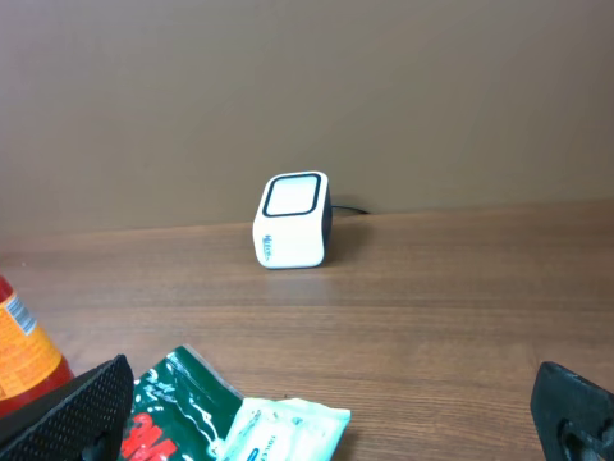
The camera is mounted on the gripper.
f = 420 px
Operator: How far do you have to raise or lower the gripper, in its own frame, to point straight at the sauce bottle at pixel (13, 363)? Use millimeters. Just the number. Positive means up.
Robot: -152
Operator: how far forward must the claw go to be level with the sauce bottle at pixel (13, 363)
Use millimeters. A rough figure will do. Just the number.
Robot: 169
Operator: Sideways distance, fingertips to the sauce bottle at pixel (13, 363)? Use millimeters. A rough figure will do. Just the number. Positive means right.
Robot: -245
